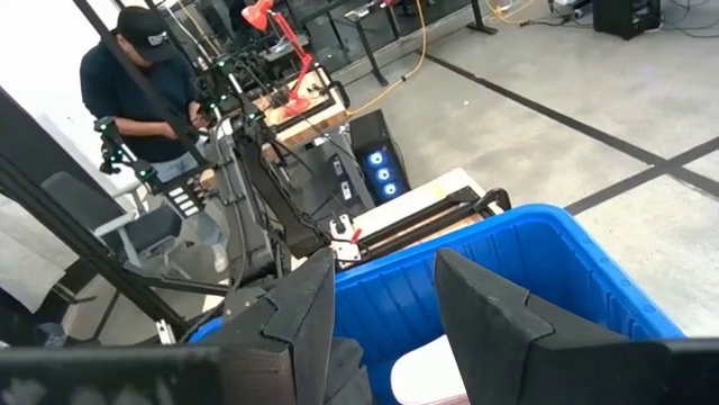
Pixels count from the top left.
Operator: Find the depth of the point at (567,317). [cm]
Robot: It's 7 centimeters away.
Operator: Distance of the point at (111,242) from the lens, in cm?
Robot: About 236 centimeters.
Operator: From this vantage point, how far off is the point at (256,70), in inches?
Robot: The camera is 101 inches from the point at (256,70).
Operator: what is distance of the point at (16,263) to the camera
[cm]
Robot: About 271 centimeters from the camera.
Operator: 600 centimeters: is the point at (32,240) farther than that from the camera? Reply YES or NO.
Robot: NO
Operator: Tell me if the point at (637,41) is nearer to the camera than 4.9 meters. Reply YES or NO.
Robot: YES
